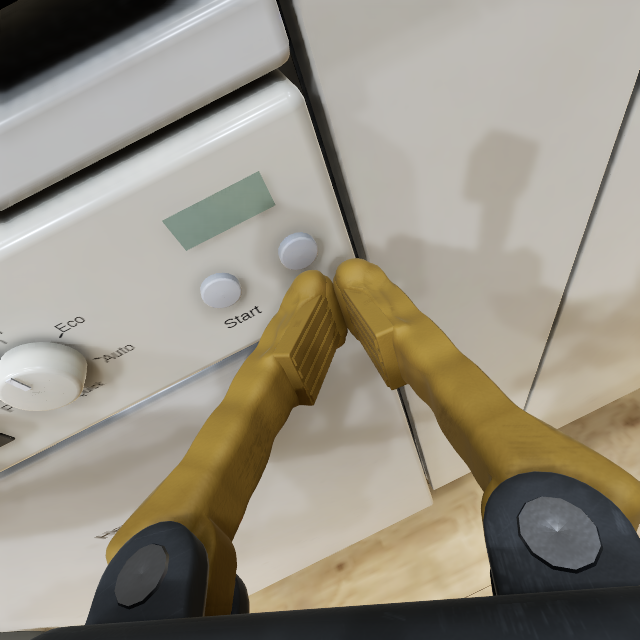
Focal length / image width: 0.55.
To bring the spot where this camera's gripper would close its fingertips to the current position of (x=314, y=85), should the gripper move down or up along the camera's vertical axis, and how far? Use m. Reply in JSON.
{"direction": "up", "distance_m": 0.072}

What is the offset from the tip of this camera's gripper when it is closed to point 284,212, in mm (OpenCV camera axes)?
(-21, -31, 0)

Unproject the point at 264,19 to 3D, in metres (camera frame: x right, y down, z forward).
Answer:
(-0.015, -0.081, 0.099)

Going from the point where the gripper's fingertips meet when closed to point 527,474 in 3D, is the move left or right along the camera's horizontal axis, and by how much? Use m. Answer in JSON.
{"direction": "right", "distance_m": 0.024}

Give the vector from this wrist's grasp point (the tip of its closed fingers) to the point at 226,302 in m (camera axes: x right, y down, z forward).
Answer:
(-0.046, 0.001, 0.016)

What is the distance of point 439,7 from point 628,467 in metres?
0.879

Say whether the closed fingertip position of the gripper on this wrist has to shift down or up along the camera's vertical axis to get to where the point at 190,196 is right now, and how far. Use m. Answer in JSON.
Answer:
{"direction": "up", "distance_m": 0.032}

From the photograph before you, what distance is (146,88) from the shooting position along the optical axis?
0.101 m

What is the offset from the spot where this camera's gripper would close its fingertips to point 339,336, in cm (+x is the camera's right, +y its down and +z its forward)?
(-0.1, 1.4, -0.5)

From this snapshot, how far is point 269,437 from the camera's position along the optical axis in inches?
3.85

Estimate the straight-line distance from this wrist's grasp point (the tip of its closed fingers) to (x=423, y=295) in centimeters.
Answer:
11.0

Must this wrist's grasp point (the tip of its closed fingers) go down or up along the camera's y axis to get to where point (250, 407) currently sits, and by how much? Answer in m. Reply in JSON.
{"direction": "down", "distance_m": 0.031}

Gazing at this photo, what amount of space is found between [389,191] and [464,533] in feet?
2.513

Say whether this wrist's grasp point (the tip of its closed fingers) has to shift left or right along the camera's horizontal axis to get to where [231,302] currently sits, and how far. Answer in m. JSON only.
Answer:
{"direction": "left", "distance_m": 0.044}

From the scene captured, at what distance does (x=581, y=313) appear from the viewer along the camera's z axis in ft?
1.082

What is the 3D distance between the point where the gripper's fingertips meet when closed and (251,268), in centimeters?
4.0

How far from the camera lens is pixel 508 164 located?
7.00 inches

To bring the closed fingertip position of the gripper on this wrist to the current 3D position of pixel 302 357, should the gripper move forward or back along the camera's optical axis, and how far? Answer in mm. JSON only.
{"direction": "back", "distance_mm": 29}

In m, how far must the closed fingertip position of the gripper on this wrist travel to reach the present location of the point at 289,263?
0.028

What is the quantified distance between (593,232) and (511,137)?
0.125 meters
